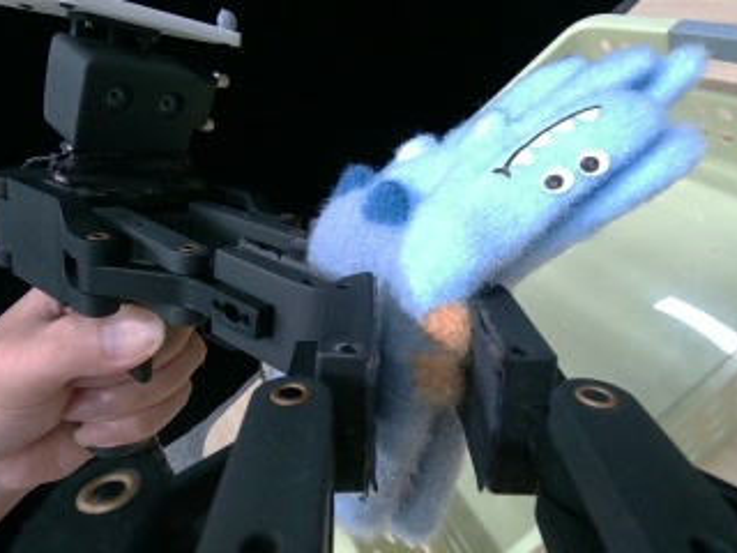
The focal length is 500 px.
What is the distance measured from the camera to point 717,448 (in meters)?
0.215

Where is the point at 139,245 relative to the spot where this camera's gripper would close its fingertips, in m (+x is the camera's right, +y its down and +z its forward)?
(-0.066, -0.014, 0.014)

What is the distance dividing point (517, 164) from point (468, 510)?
9.04 inches

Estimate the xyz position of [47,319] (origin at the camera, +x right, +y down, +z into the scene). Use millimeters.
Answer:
(-114, 15, 176)

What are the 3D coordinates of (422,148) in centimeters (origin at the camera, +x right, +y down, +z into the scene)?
(1.2, -3.0, 11.6)

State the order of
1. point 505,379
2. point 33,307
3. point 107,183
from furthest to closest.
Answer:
point 33,307
point 107,183
point 505,379

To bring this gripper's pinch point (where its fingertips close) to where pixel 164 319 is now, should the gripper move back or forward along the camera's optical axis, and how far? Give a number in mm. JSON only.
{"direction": "forward", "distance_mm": 22}

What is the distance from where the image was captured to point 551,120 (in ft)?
0.286

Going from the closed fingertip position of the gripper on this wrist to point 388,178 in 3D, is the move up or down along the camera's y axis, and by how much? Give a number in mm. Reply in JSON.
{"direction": "up", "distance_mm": 31}

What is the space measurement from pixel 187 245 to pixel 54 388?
7.4 centimetres

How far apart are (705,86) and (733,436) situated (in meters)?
0.186

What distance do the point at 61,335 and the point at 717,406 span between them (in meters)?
0.225

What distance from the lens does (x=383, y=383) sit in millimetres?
95

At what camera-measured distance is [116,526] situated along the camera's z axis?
47mm

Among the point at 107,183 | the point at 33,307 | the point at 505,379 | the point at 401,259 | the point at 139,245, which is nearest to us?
the point at 505,379

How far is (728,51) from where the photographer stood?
0.799ft

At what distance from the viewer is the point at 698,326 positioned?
25.2 cm

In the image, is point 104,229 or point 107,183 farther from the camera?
point 107,183

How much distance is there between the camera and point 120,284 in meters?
0.121

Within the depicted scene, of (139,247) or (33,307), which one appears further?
(33,307)

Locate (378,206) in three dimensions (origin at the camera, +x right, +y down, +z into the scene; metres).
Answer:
(0.002, -0.017, 0.120)

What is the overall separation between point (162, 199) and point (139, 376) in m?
0.061

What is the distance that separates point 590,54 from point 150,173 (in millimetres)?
278

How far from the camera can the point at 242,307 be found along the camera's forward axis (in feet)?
0.389

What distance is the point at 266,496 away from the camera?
0.156 feet

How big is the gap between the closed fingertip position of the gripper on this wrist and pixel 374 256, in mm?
15

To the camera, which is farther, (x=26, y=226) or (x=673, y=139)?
(x=26, y=226)
